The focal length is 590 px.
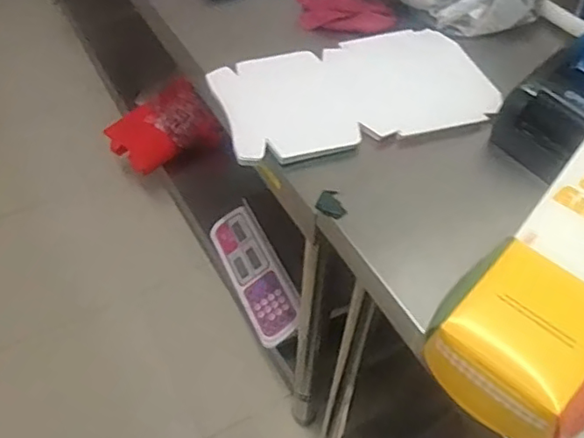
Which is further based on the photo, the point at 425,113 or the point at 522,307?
the point at 425,113

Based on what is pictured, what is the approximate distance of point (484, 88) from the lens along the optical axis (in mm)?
800

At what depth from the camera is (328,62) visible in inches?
30.15

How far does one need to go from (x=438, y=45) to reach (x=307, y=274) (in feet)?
1.159

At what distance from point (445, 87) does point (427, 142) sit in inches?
6.58

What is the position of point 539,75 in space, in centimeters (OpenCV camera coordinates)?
(24.8, -14.6, 60.4)

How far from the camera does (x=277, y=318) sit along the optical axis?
115.9cm

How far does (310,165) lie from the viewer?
2.148 feet

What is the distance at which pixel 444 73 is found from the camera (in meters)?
0.795

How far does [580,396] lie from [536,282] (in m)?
0.077

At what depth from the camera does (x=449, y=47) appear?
0.781 m

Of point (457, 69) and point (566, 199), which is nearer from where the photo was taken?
point (566, 199)

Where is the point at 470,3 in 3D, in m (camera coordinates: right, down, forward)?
(0.232, -0.283, 0.773)

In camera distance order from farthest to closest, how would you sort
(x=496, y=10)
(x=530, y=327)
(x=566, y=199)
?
1. (x=496, y=10)
2. (x=566, y=199)
3. (x=530, y=327)

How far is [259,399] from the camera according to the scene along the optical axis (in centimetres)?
170.3

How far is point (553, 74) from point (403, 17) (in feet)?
0.976

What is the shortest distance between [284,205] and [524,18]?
16.88 inches

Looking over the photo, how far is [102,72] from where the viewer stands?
2.027 m

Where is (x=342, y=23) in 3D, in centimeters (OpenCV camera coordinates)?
(6.8, -26.9, 80.0)

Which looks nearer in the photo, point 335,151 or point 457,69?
point 335,151

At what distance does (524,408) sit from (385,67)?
1.647 ft

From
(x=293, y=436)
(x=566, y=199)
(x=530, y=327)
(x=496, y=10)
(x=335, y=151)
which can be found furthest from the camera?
(x=293, y=436)

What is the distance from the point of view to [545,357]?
40.5 centimetres
